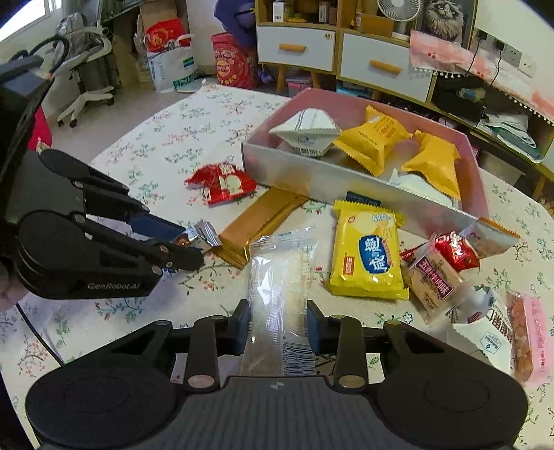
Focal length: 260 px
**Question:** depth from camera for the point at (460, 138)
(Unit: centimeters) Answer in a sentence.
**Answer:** Looking through the camera, the point at (460, 138) is about 27.6 cm away.

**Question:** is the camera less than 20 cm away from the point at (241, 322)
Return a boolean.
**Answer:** True

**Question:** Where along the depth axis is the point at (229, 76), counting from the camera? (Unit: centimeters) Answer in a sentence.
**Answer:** Relative to the camera, the point at (229, 76) sits at a depth of 115.3 cm.

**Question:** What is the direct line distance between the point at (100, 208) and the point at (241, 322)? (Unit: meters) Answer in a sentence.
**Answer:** The point at (241, 322) lies at a distance from the point at (100, 208) of about 0.134 m.

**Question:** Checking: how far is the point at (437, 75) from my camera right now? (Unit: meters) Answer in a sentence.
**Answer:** From the viewpoint of this photo, the point at (437, 75) is 0.638 m away.

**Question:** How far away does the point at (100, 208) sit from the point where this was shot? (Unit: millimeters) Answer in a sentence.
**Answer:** Measured from the camera, the point at (100, 208) is 151 mm away.

